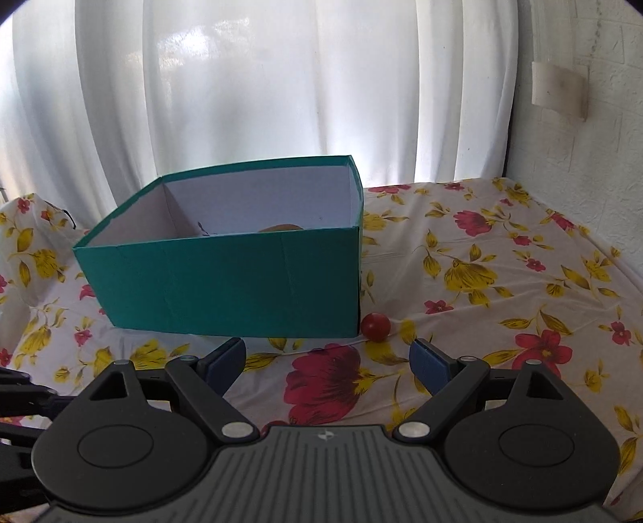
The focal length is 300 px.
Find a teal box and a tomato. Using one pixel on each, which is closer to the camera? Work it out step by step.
Teal box: pixel (181, 258), depth ≈ 21.8 cm
Tomato: pixel (376, 326), depth ≈ 25.2 cm
Depths: 21.8 < 25.2
Closer: teal box
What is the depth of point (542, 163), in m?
0.456
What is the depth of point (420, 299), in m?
0.296
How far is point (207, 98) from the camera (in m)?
0.412
